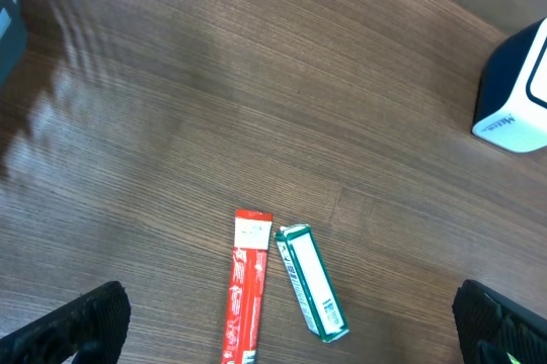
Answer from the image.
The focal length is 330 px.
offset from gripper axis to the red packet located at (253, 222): 3.4 centimeters left; 8.7 centimeters down
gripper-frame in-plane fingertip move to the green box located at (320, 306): 2.3 centimeters right; 13.7 centimeters down
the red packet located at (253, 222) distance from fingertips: 19.7 centimeters
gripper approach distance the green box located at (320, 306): 12.5 centimeters
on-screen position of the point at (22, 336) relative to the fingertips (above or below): below
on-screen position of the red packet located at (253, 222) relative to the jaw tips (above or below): above
